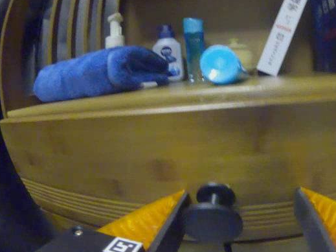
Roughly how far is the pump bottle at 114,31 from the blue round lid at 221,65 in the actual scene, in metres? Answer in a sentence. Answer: A string stretched from the pump bottle at 114,31 to the blue round lid at 221,65 would measure 0.340 metres.
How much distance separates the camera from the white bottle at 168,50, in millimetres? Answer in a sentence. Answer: The white bottle at 168,50 lies at roughly 408 millimetres from the camera.
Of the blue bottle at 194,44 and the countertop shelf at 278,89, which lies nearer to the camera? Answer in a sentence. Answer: In the comparison between the blue bottle at 194,44 and the countertop shelf at 278,89, the closer to the camera is the countertop shelf.
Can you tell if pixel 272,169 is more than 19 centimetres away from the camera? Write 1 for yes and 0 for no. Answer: 0
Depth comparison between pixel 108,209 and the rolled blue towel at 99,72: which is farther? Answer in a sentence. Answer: Between pixel 108,209 and the rolled blue towel at 99,72, the greater distance from the camera belongs to the rolled blue towel at 99,72.
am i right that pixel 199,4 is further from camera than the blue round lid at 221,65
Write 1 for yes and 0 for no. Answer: 1
